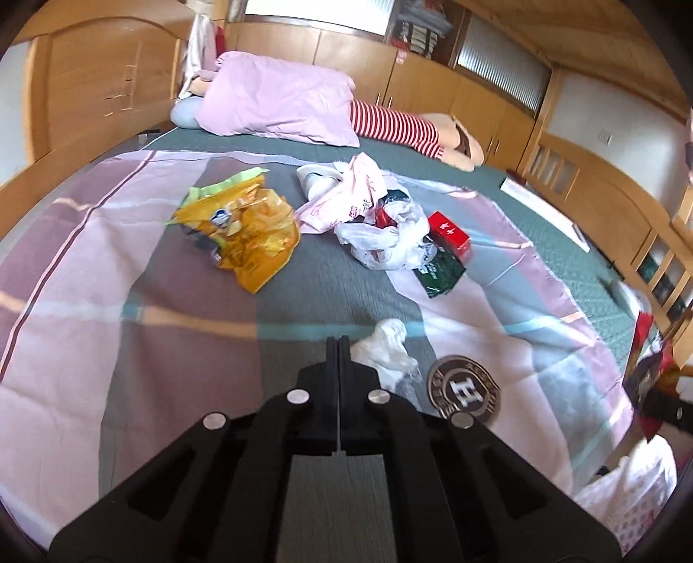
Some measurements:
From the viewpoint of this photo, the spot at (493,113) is 116.1cm away.
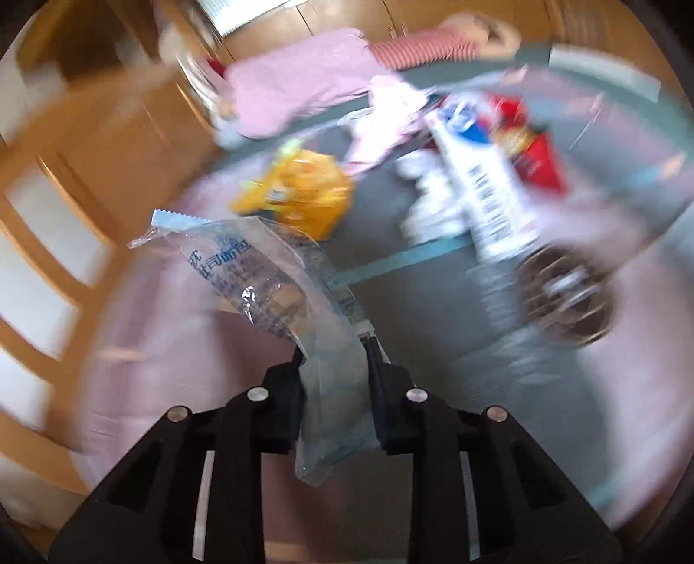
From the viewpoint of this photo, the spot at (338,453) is 8.1cm away.
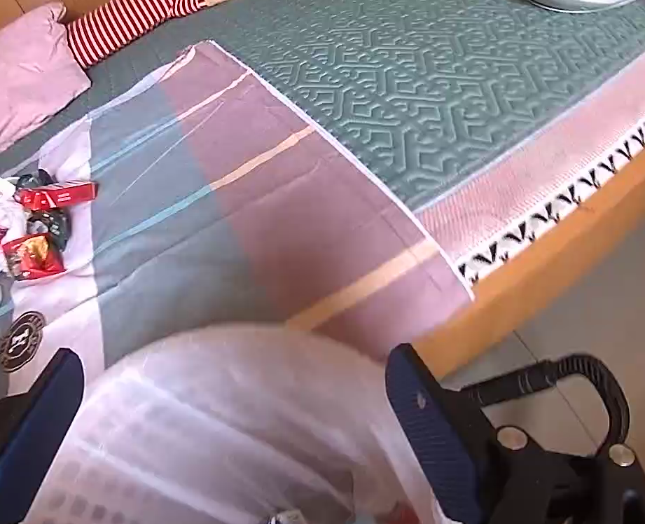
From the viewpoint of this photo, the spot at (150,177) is 50.1cm away.
